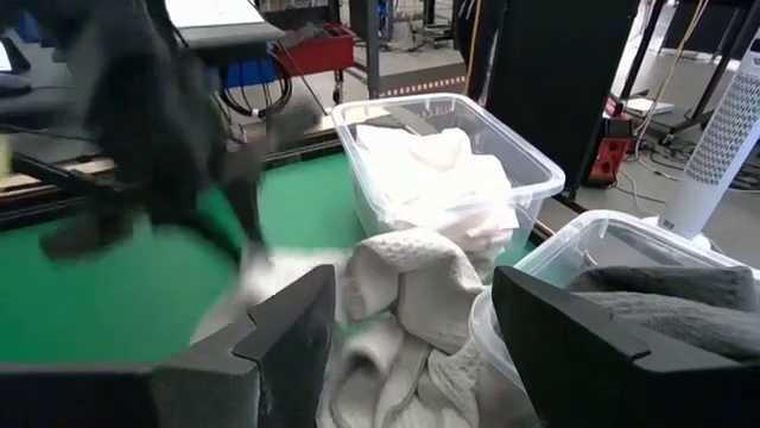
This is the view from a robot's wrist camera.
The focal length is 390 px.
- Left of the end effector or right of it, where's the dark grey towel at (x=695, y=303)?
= right
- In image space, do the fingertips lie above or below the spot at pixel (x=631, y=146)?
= below
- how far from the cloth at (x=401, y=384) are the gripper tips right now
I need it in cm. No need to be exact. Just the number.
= 24
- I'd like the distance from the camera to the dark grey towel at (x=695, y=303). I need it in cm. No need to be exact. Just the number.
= 21
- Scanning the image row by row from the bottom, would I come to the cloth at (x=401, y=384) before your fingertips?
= yes
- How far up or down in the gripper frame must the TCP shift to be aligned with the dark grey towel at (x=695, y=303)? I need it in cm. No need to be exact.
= 6 down
